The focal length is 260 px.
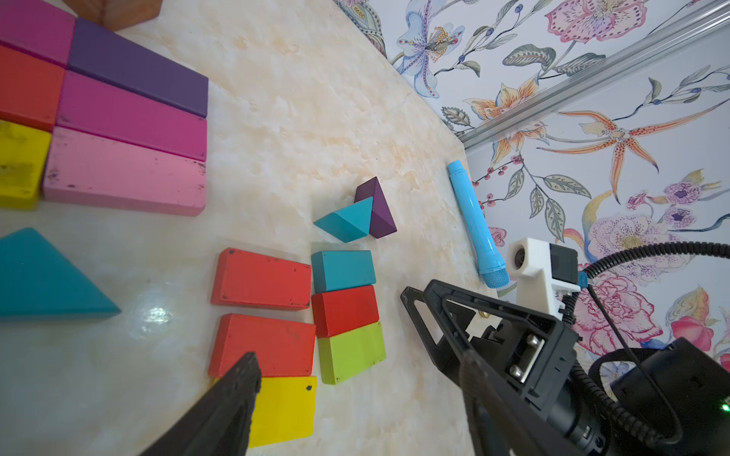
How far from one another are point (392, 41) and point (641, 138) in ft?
1.613

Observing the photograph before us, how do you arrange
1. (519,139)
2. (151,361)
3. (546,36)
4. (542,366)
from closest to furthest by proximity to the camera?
(151,361)
(542,366)
(546,36)
(519,139)

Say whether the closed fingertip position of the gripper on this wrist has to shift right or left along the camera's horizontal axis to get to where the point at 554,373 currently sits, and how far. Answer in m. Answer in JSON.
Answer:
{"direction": "right", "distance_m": 0.112}

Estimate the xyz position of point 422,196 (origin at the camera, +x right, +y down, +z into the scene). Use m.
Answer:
(0.094, -0.037, 0.397)

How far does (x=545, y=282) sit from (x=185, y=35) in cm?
32.6

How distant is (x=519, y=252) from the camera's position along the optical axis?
9.09 inches

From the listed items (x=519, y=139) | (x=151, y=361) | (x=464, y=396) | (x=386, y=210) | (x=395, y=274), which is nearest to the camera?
(x=464, y=396)

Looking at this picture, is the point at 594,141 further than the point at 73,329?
Yes

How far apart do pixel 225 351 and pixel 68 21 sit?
0.563 feet

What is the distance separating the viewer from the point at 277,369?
0.152 m

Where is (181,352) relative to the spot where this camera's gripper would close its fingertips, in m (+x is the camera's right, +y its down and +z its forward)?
(-0.094, 0.014, 0.038)

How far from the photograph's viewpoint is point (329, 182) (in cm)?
25.1

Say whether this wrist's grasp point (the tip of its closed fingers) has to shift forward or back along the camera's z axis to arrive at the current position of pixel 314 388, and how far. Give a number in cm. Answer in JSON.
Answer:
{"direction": "forward", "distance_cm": 7.0}

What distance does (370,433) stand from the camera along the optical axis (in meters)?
0.206

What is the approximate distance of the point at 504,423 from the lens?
68 millimetres

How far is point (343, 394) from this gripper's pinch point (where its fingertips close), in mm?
127

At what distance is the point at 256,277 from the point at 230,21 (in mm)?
206

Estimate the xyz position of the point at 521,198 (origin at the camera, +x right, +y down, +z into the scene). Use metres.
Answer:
(0.369, -0.052, 0.592)

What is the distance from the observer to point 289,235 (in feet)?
0.661

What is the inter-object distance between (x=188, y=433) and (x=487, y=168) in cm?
72.5

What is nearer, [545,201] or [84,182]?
[84,182]

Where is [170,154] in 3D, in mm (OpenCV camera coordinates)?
(-105, -35, 141)

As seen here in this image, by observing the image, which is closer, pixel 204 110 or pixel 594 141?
pixel 204 110

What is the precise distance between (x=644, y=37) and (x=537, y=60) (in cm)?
18.2

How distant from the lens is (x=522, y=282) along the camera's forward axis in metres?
0.232

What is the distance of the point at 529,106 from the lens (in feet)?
1.964

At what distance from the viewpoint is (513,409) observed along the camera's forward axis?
2.63 inches
